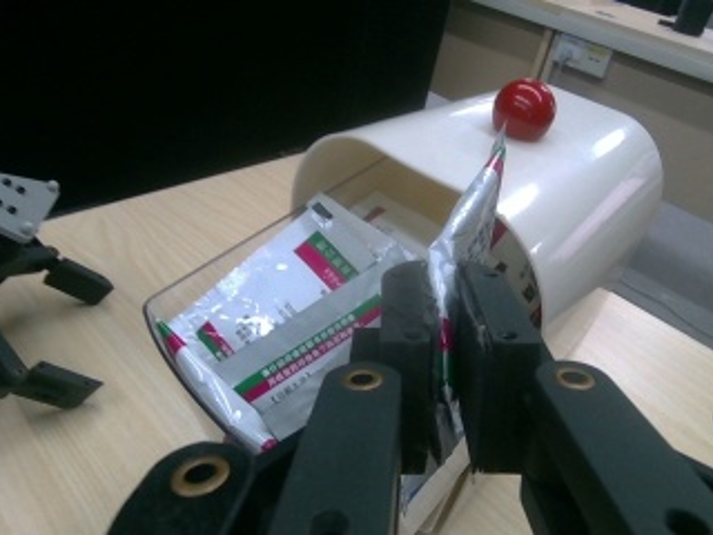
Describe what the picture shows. A black robotic gripper holds a silver packet by an open white container with a red ball-shaped knob, which has more packets in its clear drawer, on a light wooden table.
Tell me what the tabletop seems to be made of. It seems to be made of light-coloured wood or a wood-look laminate.
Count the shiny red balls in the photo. Just one.
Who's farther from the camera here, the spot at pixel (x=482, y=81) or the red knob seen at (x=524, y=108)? The spot at pixel (x=482, y=81)
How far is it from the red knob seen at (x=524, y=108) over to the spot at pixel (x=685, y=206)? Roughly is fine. 143 cm
